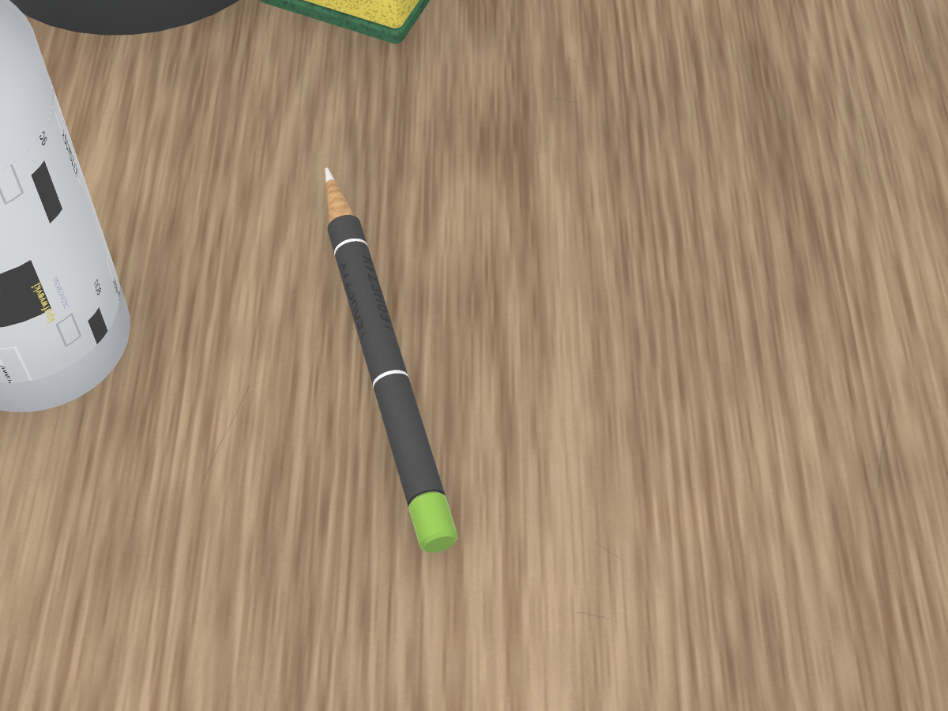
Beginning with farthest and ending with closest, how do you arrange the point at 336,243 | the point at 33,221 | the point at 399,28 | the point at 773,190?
the point at 399,28, the point at 773,190, the point at 336,243, the point at 33,221

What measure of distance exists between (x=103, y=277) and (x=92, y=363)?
2.6 cm

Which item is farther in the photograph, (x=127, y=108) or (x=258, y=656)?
(x=127, y=108)

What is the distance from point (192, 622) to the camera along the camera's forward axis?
329 millimetres

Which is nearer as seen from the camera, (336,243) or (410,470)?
(410,470)

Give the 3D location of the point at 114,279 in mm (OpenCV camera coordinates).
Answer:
(-100, -21, 363)

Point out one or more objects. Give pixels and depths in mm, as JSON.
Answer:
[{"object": "pen", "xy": [389, 378], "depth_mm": 360}]

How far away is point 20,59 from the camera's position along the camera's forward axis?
0.944 ft

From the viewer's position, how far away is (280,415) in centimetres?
36.5

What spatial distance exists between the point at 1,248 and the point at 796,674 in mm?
220

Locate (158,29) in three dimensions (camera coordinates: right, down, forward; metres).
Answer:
(-0.109, -0.113, 0.451)

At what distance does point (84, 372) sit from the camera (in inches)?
14.22

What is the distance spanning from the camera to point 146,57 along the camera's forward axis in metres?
0.444

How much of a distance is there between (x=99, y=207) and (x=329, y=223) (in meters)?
0.074

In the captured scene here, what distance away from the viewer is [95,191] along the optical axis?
0.410 m

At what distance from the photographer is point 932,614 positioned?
334 millimetres

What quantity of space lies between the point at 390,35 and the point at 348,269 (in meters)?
0.106

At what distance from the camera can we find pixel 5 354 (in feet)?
1.117
